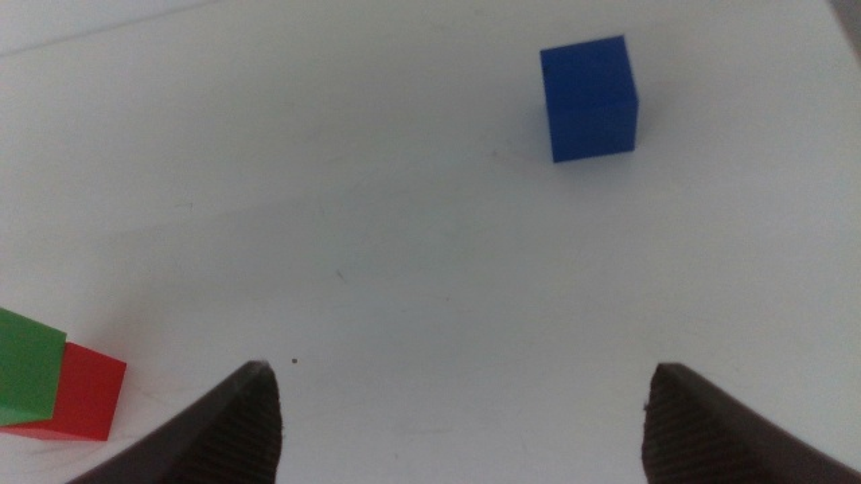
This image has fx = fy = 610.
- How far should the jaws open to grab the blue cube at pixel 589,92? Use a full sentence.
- The blue cube at pixel 589,92 measures 5.1 cm across.
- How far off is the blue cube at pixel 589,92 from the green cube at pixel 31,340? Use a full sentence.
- The green cube at pixel 31,340 and the blue cube at pixel 589,92 sit about 34.4 cm from each other.
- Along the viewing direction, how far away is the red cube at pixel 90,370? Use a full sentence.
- The range from the camera to the red cube at pixel 90,370 is 37.7 cm.
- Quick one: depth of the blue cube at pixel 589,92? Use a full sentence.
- In this image, the depth of the blue cube at pixel 589,92 is roughly 36.1 cm.
